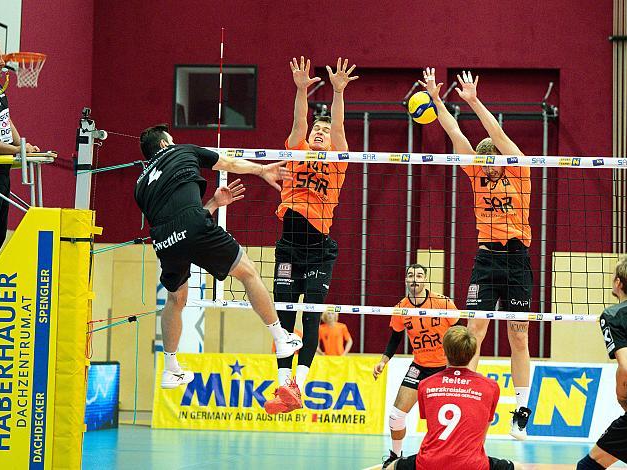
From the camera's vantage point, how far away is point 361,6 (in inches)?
1311

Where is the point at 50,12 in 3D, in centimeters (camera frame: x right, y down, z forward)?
(-433, -366, 3059)

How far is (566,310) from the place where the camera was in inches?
1180

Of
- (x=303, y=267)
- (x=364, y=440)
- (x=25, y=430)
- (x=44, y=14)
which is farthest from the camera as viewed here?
(x=44, y=14)

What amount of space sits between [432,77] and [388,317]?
52.5 feet

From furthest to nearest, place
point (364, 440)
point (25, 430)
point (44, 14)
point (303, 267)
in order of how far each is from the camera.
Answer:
point (44, 14) > point (364, 440) > point (303, 267) > point (25, 430)

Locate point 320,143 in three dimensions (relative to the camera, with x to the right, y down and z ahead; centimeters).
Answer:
(6, -80, 1632)

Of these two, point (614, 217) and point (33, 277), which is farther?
point (614, 217)

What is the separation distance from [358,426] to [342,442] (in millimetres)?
2490

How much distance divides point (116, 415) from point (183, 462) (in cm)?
808

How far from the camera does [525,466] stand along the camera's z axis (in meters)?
19.6

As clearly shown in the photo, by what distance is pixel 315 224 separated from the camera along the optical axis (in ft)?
52.7

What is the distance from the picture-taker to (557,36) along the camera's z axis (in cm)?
3258

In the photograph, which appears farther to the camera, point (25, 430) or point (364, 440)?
point (364, 440)

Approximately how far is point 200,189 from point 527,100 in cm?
1966

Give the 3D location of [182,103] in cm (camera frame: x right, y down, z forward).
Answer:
(-239, -240, 3388)

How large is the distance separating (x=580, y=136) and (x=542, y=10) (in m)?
2.34

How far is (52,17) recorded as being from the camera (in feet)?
101

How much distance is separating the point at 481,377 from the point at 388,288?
64.2 feet

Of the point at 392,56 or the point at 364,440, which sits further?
the point at 392,56

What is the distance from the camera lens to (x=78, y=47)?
33089 millimetres

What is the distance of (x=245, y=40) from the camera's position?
110ft

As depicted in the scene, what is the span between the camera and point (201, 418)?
2774cm
